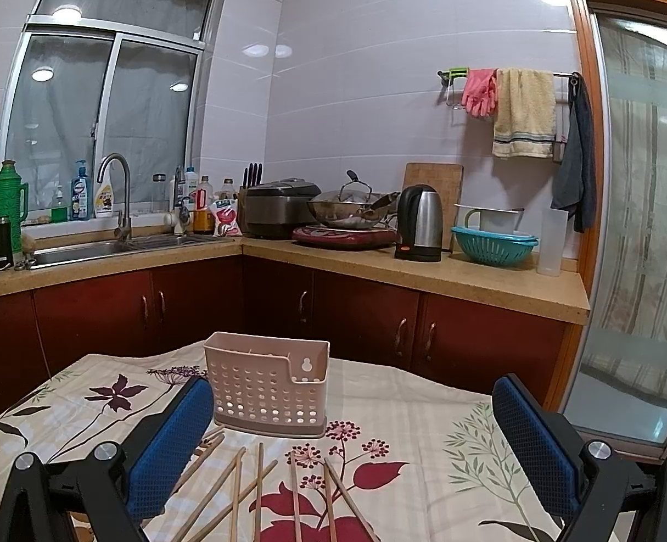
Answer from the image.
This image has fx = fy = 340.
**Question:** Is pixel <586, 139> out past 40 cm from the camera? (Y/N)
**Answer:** Y

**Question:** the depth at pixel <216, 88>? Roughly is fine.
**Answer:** 161 cm

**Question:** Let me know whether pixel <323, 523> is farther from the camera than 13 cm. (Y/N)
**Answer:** Y

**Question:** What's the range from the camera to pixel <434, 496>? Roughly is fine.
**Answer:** 36 cm

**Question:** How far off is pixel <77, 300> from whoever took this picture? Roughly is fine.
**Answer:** 78 cm

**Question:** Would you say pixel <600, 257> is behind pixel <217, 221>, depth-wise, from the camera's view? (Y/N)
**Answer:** N

